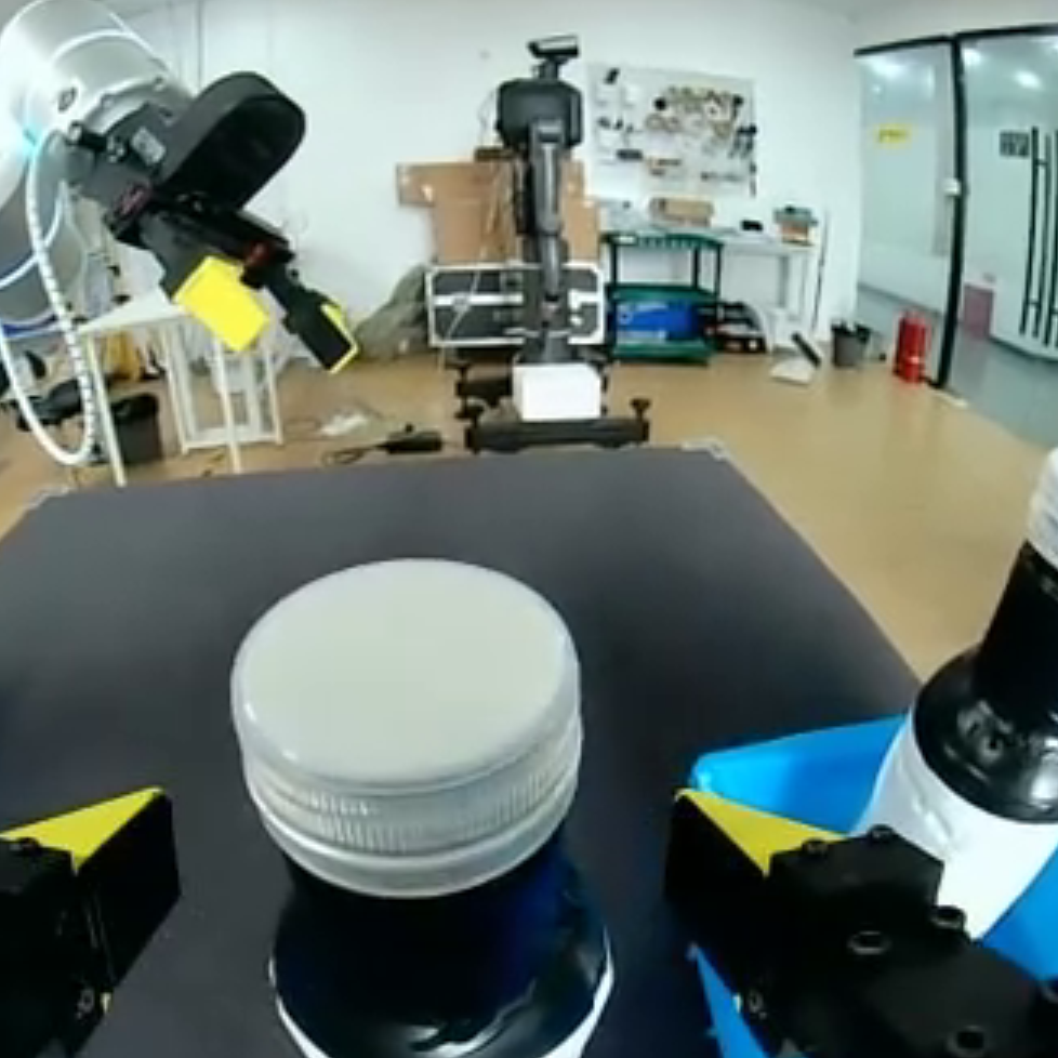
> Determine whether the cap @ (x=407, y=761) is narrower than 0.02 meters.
No.
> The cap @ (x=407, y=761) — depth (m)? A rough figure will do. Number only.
0.06
